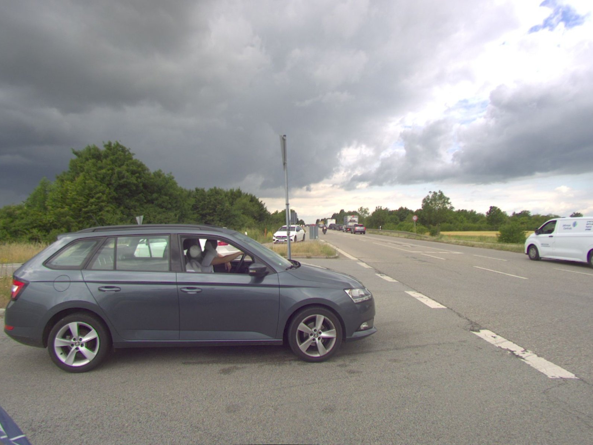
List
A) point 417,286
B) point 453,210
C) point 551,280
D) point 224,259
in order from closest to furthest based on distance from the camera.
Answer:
point 224,259
point 417,286
point 551,280
point 453,210

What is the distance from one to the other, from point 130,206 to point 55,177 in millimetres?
8691

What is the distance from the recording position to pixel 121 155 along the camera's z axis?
35216 mm

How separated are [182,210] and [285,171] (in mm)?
32011

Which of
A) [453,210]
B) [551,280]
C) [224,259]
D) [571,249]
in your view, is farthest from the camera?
[453,210]

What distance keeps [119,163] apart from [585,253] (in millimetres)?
35251

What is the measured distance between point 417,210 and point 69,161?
3830 centimetres

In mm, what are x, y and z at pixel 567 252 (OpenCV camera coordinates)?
(10717, 1156, 15156)

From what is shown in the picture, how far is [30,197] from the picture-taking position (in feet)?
97.4

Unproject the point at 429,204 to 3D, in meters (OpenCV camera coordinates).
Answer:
(18.81, -2.50, 53.35)

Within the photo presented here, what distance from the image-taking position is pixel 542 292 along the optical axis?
8.50m

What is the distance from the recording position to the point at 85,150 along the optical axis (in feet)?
122

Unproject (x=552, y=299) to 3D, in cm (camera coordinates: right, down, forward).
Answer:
(513, 150, 768)

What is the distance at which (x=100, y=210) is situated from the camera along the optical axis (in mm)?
31799

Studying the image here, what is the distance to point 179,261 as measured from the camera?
3848mm

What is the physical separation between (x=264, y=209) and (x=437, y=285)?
51532 mm

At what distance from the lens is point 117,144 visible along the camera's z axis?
116 feet

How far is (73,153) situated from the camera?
3582 centimetres

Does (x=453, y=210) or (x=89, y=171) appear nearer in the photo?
(x=89, y=171)

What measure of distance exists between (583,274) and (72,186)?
3498 cm

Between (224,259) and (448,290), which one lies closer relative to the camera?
(224,259)

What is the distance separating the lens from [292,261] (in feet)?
15.5

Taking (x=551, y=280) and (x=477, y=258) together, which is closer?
(x=551, y=280)
